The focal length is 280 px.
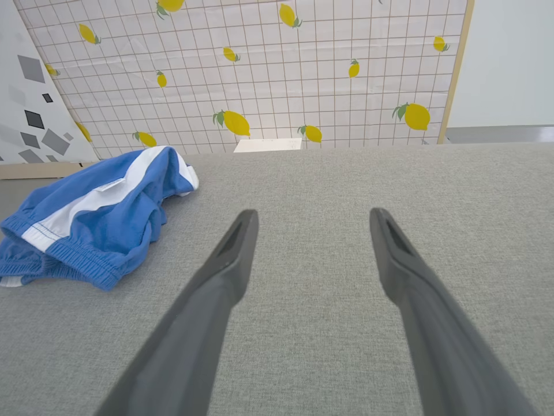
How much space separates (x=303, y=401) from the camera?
186 millimetres

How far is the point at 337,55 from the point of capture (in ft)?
2.589

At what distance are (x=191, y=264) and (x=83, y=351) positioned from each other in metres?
0.105

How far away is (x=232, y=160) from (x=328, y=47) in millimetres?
553

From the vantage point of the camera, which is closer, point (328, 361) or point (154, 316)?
point (328, 361)

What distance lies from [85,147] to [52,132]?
12.2 cm

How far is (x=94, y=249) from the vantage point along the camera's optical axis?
258mm

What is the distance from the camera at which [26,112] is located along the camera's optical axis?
1.050 meters

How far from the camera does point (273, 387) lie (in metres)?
0.194

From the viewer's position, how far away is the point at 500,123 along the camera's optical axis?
99.0 cm

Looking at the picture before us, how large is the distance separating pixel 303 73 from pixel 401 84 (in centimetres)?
30.0

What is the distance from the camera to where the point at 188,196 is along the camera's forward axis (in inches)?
14.89

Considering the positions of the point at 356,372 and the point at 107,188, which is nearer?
the point at 356,372

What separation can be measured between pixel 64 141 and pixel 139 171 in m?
1.055

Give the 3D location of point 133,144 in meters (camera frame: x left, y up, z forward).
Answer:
(0.531, 0.237, 1.077)

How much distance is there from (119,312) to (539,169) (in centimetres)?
50.2

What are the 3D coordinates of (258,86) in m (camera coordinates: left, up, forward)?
(0.059, 0.379, 0.881)

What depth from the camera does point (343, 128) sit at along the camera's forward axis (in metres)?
0.930

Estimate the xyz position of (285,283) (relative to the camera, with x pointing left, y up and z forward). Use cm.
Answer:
(-0.7, -6.5, 25.0)

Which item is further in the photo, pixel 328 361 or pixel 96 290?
pixel 96 290

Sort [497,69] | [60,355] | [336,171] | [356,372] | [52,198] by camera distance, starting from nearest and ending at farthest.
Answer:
1. [356,372]
2. [60,355]
3. [52,198]
4. [336,171]
5. [497,69]

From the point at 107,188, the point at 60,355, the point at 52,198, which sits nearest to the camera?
the point at 60,355

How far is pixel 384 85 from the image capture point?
32.31 inches
